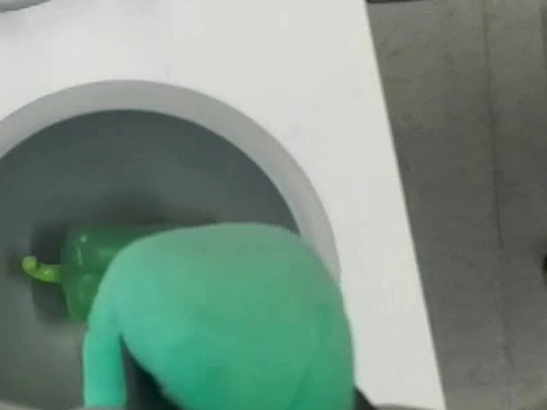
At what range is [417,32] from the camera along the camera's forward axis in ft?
4.27

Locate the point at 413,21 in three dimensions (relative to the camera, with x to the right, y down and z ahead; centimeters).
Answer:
(16.7, -22.7, 130.2)

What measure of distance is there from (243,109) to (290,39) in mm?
32

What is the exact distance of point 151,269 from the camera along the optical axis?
156 mm

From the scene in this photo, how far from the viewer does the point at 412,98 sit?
130.1 cm

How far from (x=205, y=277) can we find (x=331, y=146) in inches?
9.49

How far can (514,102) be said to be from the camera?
4.290 feet

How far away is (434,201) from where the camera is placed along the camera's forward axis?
1.30 metres

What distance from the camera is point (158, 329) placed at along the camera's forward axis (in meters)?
0.15

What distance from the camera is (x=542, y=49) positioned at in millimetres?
1310

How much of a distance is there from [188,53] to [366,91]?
0.229ft

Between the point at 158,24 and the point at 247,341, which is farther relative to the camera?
the point at 158,24

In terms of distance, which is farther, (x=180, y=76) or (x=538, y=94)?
(x=538, y=94)

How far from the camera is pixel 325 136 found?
0.39 metres

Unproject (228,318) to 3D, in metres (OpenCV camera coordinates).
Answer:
(-0.007, 0.017, 0.147)

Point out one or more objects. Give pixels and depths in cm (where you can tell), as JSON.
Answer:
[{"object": "pepper", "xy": [87, 266]}, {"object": "sink", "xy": [21, 170], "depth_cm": 37.8}]

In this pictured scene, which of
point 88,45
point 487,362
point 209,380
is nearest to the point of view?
point 209,380

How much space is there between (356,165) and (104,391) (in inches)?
9.69
